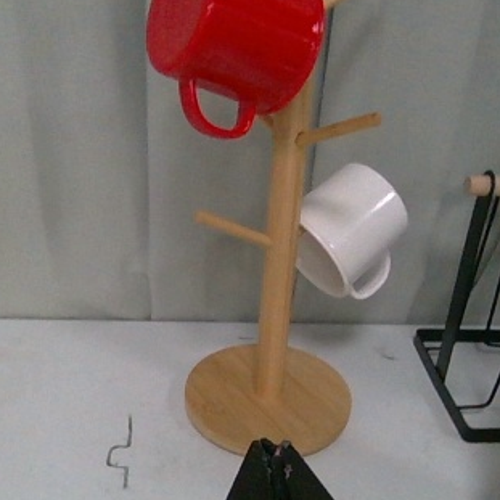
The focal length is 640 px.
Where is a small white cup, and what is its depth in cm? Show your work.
Pixel: (352, 216)
Endpoints: (325, 291), (371, 169)
Size in the image = sqrt((371 - 325)^2 + (291 - 169)^2) = 130 px
True size: about 8.9 cm
Depth = focal length * true size / size in the image = 640 * 8.9 / 130 = 43.8 cm
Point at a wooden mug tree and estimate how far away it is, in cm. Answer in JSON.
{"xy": [259, 389], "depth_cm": 47.8}
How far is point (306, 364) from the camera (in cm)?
51.8
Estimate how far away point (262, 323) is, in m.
0.447
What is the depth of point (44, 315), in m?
0.584
